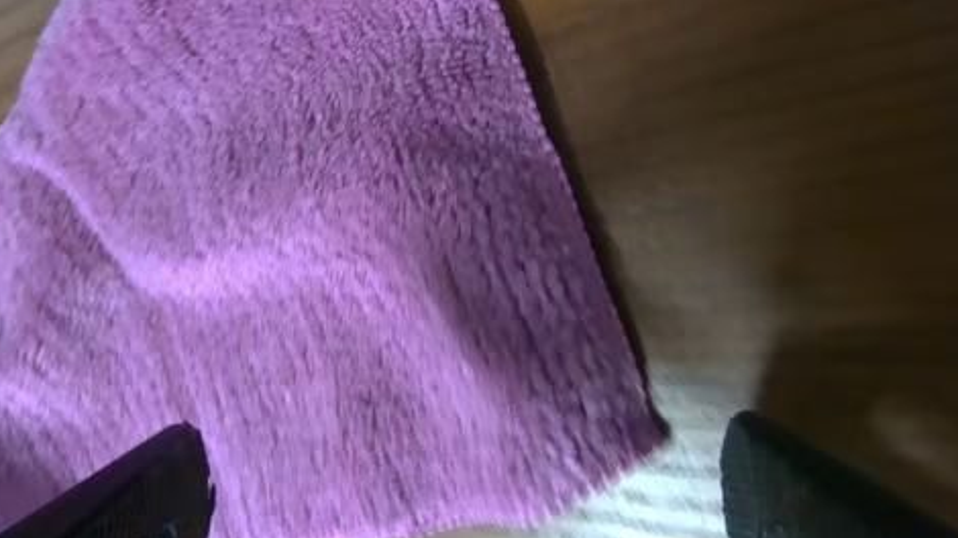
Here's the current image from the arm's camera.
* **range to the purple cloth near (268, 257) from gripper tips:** 0.074 meters
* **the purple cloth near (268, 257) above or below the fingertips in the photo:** above
